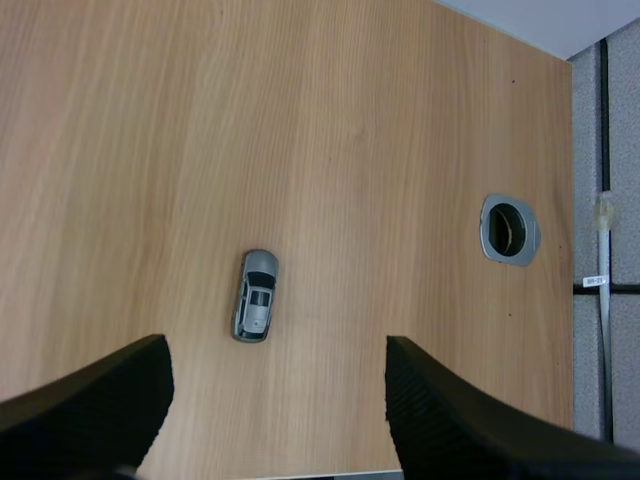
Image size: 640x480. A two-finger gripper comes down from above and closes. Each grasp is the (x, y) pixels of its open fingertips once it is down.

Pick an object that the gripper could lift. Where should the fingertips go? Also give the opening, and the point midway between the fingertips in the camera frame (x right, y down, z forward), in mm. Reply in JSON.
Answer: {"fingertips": [[221, 290], [283, 300]], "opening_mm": 47, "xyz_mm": [-52, 39, 292]}

